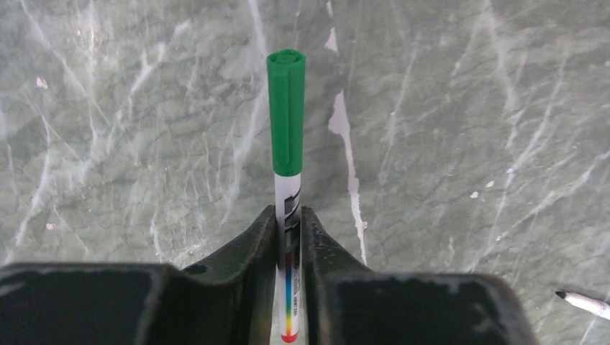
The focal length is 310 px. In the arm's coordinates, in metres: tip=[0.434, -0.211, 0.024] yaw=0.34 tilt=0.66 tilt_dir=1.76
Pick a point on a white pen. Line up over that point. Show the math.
White pen: at (590, 305)
Where the gripper would land: (291, 210)
Offset right in the picture ≈ 0.198 m
Offset up in the picture ≈ -0.077 m
Picture right, in the arm's axes = (cos(yaw), sin(yaw)) = (cos(0.34), sin(0.34)) = (0.943, 0.333)
Picture up, in the arm's axes = (-sin(yaw), cos(yaw)) = (-0.333, 0.943)
Move = offset right * picture right + offset up * picture up = 0.198 * (0.943, 0.333) + (-0.077) * (-0.333, 0.943) = (0.212, -0.007) m
Goal = tip + move = (0.434, -0.211) + (0.212, -0.007) = (0.646, -0.218) m
Distance to move = sqrt(0.212^2 + (-0.007)^2) = 0.212 m
Lined up already (within 0.02 m)? 0.212 >= 0.02, so no
